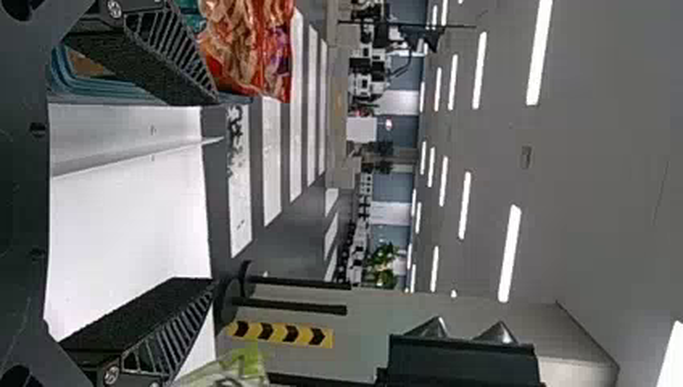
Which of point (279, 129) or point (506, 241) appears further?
point (506, 241)

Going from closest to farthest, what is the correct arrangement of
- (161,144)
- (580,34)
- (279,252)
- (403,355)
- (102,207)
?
1. (102,207)
2. (161,144)
3. (403,355)
4. (580,34)
5. (279,252)

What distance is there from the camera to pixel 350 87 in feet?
29.149

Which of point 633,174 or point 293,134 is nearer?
point 633,174

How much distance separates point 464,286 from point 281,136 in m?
4.318

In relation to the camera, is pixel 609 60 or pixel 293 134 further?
pixel 293 134

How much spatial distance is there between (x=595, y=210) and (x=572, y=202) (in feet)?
1.051

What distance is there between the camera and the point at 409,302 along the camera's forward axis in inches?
120.06

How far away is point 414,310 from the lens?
293.9cm

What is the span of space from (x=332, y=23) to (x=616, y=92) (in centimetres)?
462.3

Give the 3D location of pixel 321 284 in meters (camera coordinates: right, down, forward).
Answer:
(-0.167, 0.759, 2.862)

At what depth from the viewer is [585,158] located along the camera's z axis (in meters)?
2.775

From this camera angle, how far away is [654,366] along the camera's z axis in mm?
2003

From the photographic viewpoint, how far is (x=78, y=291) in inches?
15.49

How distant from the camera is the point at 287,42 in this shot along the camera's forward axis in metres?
0.401

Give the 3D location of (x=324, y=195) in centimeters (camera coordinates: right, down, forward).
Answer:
(-33.2, 7.9, 680.2)

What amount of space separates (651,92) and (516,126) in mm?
2161

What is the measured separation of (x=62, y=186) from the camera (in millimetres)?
365

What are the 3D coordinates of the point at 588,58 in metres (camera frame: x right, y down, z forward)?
(2.005, -1.081, 2.809)

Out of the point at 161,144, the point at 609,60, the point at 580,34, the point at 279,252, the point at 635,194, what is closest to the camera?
the point at 161,144

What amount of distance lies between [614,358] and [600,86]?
195.9 centimetres

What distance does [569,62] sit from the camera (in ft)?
10.171

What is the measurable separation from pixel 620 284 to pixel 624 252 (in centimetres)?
21.8
